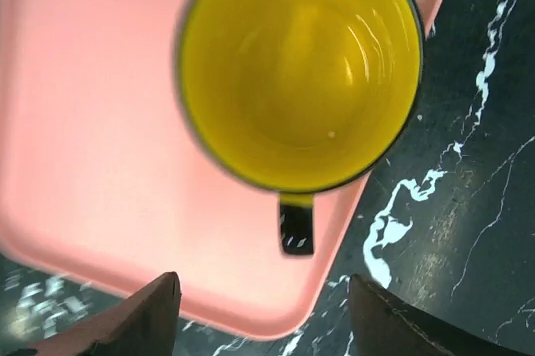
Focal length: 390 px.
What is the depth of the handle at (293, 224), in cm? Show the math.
Real size ≈ 1.3 cm
Endpoints: (280, 225), (312, 224)
Apparent size = √((312 - 280)² + (225 - 224)²) = 32 px
Distance from the camera = focal length × real size / apparent size = 390 × 1.3 / 32 = 15.8 cm
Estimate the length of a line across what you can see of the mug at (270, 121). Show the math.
Real size ≈ 7.8 cm
Endpoints: (188, 121), (405, 121)
Apparent size = 405 - 188 = 217 px
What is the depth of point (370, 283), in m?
0.130
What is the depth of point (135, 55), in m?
0.219
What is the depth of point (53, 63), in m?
0.224
